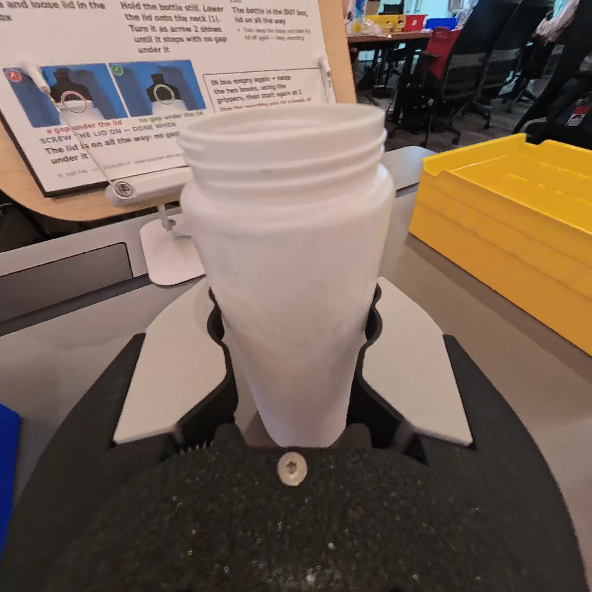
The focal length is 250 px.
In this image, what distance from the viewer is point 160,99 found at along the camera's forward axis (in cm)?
20.7

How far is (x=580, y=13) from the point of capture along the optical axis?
1197mm

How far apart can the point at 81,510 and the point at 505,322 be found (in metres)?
0.347

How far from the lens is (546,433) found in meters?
0.197

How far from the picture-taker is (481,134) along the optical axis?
2.682m

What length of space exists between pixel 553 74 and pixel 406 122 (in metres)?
1.616

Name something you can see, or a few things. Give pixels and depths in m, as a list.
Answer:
- instruction sheet (154,83): 0.203 m
- grey bench (518,364): 0.236 m
- bin (512,218): 0.246 m

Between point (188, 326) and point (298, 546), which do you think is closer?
point (298, 546)

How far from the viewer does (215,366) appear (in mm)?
75

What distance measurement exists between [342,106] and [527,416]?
270 mm

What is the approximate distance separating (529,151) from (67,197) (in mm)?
569

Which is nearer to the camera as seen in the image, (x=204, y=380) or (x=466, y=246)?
(x=204, y=380)

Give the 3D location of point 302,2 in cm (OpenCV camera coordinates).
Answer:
(0.7, -28.6, 24.2)

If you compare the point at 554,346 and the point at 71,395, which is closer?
the point at 71,395

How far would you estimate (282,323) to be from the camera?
88 millimetres

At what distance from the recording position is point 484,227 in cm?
27.4

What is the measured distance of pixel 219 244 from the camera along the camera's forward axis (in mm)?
72

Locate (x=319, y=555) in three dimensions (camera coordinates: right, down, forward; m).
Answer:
(0.004, 0.041, 0.039)
